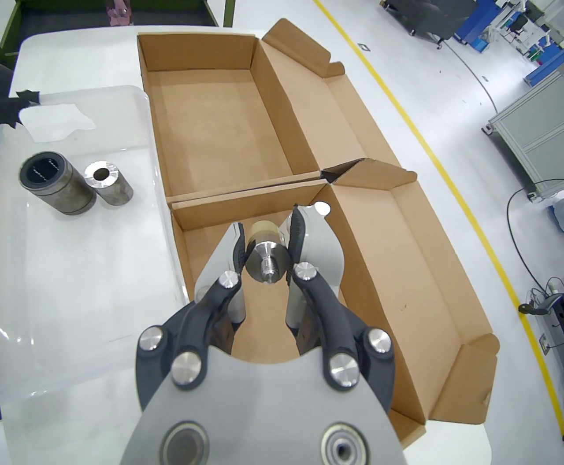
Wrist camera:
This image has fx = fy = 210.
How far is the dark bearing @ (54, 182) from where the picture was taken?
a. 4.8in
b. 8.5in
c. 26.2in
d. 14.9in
b. 8.5in
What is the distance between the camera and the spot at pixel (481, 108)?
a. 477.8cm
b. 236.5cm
b. 236.5cm
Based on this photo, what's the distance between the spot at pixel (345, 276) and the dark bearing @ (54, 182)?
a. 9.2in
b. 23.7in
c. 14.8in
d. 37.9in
c. 14.8in
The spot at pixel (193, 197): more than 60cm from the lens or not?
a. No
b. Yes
a. No
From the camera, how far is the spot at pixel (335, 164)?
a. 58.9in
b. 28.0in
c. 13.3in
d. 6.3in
c. 13.3in
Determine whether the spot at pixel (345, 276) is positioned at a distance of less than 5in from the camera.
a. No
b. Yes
a. No
